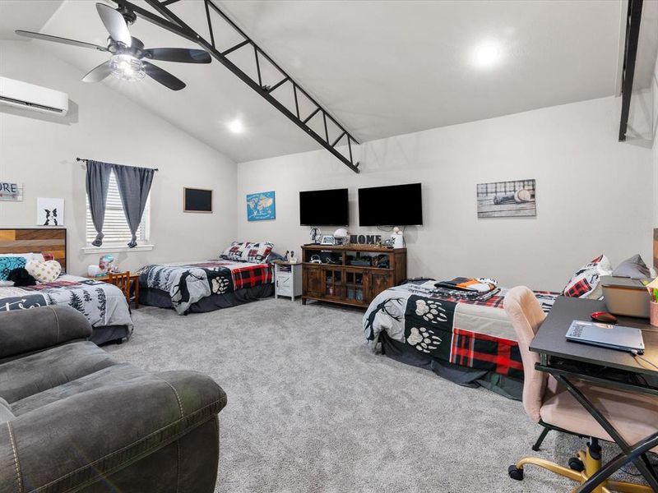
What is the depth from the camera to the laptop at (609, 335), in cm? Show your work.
Edges: (568, 329), (644, 343)
Actual size across the line of sight ~ 27.9 cm
Apparent size = sqrt((644 - 568)**2 + (343 - 329)**2) = 77 px
Focal length ~ 330 px
Depth = focal length * actual size / apparent size = 330 * 27.9 / 77 = 119.6 cm
